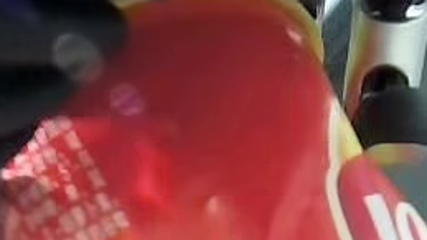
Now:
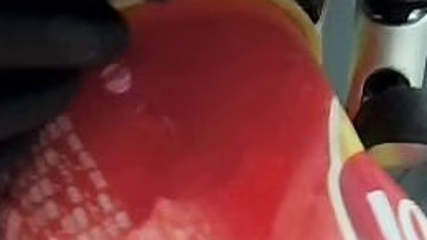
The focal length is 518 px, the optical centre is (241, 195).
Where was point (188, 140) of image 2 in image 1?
moved
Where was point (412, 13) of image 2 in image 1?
on the gripper
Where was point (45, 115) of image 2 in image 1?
on the gripper
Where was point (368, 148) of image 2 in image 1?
on the gripper
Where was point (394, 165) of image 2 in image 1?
on the gripper
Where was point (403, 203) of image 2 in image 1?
on the gripper
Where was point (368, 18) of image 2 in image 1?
on the gripper
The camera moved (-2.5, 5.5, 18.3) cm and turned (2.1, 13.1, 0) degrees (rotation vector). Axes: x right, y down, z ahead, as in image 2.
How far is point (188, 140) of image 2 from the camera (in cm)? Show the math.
Same point in image 1: it moved, so can't triangulate
Depth by eye ~ 7.8 cm
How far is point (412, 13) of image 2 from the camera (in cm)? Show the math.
Same point in image 1: it moves with the camera, so can't triangulate
Depth by eye ~ 11.4 cm
